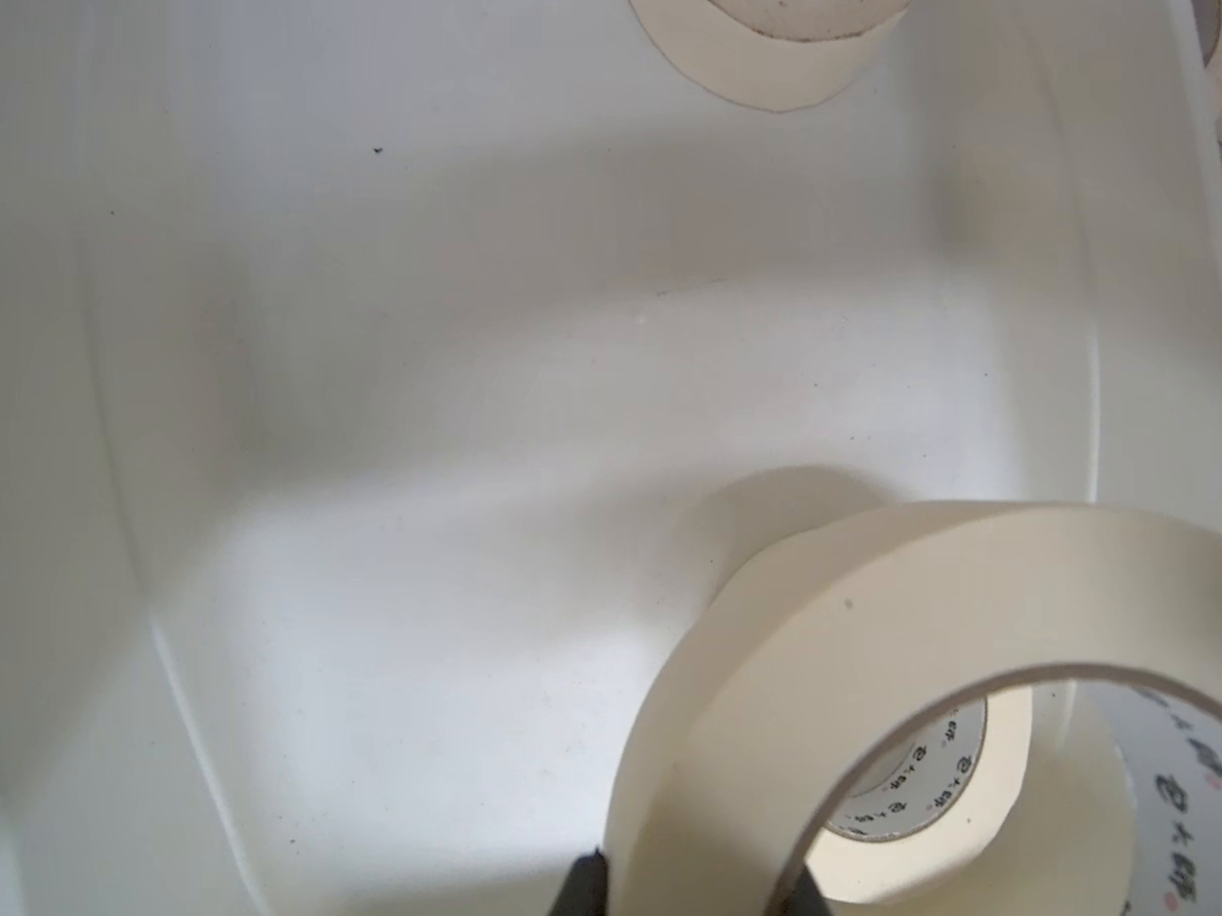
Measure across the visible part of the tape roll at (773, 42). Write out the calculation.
True size: about 9.8 cm
Edge pixels: (636, 15), (901, 15)
Size in pixels = 901 - 636 = 265 px
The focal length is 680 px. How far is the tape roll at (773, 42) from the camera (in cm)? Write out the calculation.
Distance = focal length * true size / size in pixels = 680 * 9.8 / 265 = 25.1 cm
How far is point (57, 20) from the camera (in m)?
0.177
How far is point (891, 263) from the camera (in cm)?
27.8
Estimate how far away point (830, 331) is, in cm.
27.1
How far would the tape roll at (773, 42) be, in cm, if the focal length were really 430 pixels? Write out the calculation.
Distance = focal length * true size / size in pixels = 430 * 9.8 / 265 = 15.9 cm
